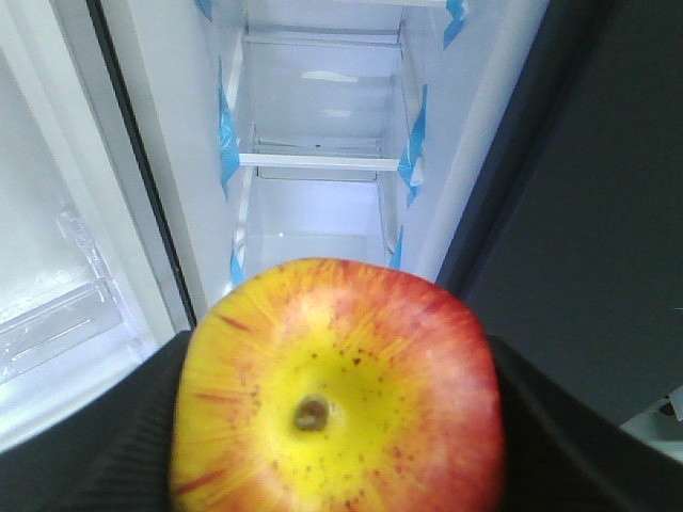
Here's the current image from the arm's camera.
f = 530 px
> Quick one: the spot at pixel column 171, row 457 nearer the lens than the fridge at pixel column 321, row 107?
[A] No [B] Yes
B
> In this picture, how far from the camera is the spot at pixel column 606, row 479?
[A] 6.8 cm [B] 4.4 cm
A
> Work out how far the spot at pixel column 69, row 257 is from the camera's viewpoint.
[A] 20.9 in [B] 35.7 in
A
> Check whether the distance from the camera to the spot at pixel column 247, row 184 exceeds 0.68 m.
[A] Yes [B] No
A
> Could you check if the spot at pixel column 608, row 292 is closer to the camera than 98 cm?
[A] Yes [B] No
A
